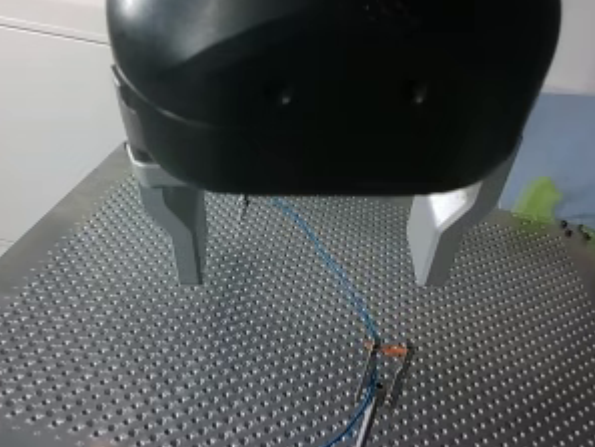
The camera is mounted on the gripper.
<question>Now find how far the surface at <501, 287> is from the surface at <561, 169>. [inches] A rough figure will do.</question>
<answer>Close to 18 in.</answer>
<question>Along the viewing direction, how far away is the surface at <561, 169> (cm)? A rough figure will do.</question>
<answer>Estimated at 121 cm.</answer>
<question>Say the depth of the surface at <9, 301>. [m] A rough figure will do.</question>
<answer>I'd say 0.67 m.</answer>
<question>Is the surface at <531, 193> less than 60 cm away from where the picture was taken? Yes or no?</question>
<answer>no</answer>
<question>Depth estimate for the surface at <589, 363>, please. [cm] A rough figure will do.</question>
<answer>It's 75 cm away.</answer>
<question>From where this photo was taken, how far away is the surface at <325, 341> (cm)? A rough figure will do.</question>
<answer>70 cm from the camera.</answer>
